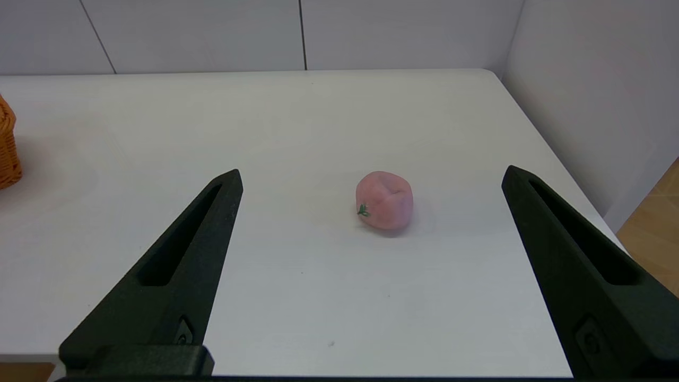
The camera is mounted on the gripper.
Operator: I wonder if pixel 331,331 is further away from the camera than pixel 548,258. (Y/N)
Robot: Y.
Operator: What depth does the camera see the peach @ 384,200 at?
Robot: ~35.2 cm.
Operator: Which one is more in the foreground, pixel 293,156 or pixel 219,49?
Robot: Pixel 293,156.
Operator: how far apart the peach @ 384,200 and pixel 360,318
Robot: ~12.0 cm.
Operator: Between pixel 360,318 and pixel 590,363, which is nearer the lens?
Robot: Pixel 590,363.
